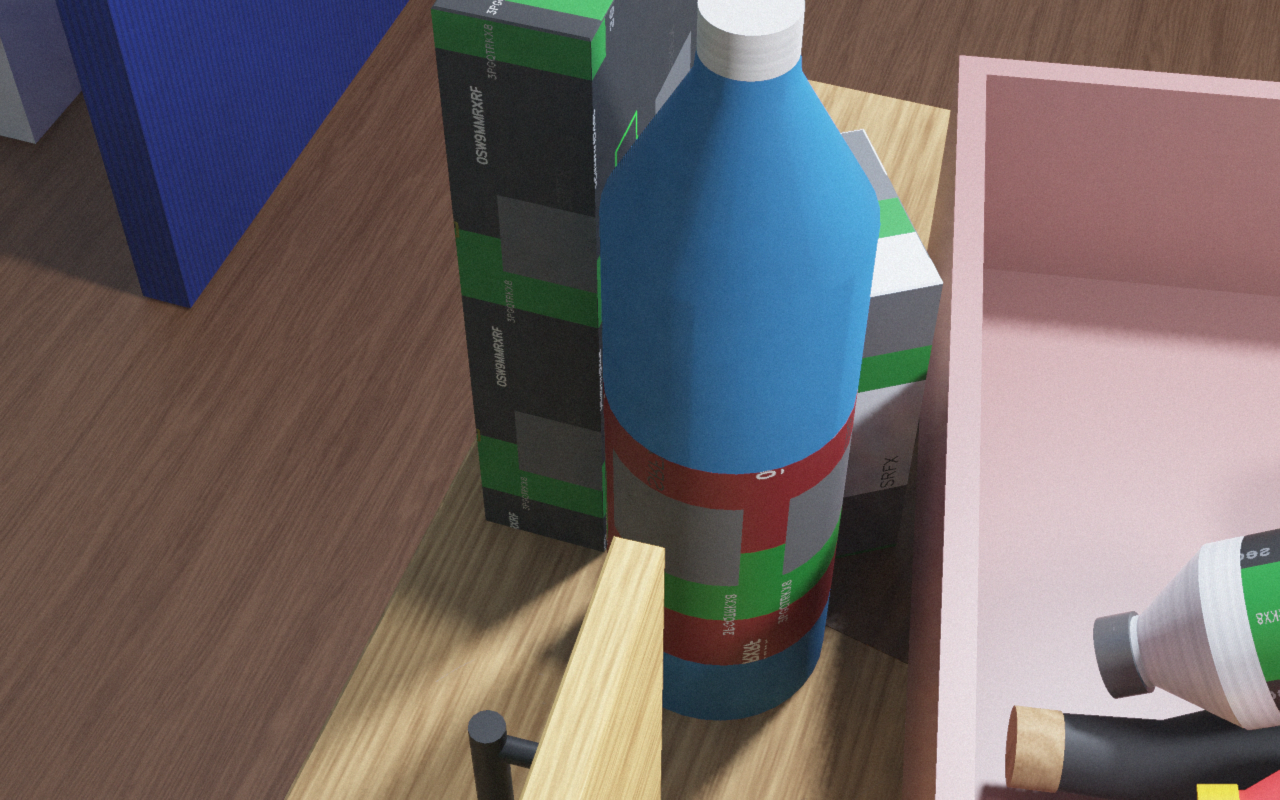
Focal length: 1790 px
### Point (1119, 304) farther than point (394, 704) by?
A. 5.6 inches
B. 7.9 inches
C. 3.9 inches
A. 5.6 inches

### Depth reading at the box at pixel (538, 227)?
A. 5.4 inches
B. 11.5 inches
C. 24.7 inches
C. 24.7 inches

### So how far away from us is point (954, 654) in this picture?
A. 13.0 inches
B. 7.3 inches
C. 23.1 inches
C. 23.1 inches

### Tell me which of the bottle at pixel (736, 357) and point (1071, 193) sits nearer to the lens.
A. the bottle at pixel (736, 357)
B. point (1071, 193)
A. the bottle at pixel (736, 357)

### Under 20 inches from the camera, point (1034, 457)?
A. Yes
B. No
B. No

### Now determine: point (201, 552) or point (1108, 518), which is farther from the camera?
A. point (1108, 518)
B. point (201, 552)
B. point (201, 552)

